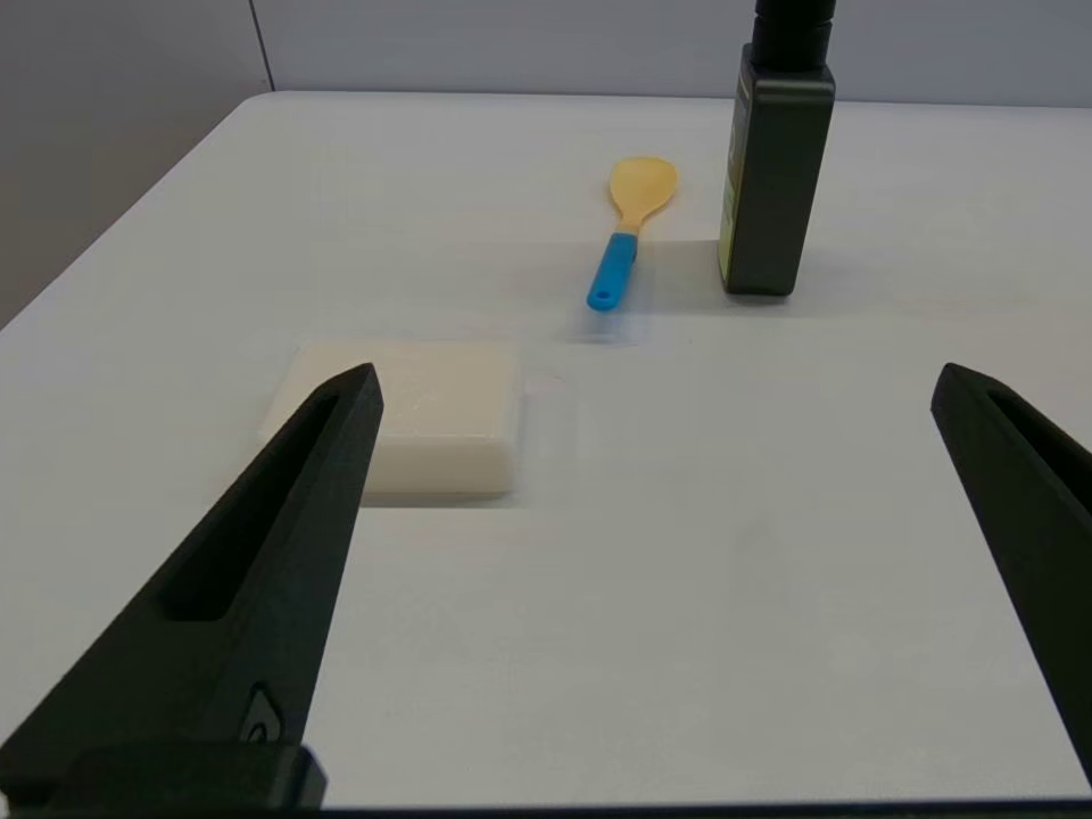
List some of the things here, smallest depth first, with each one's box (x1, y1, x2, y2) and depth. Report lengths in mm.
white rectangular block: [260, 341, 520, 496], 247 mm
black bottle: [719, 0, 835, 296], 297 mm
yellow and blue spoon: [587, 157, 678, 312], 445 mm

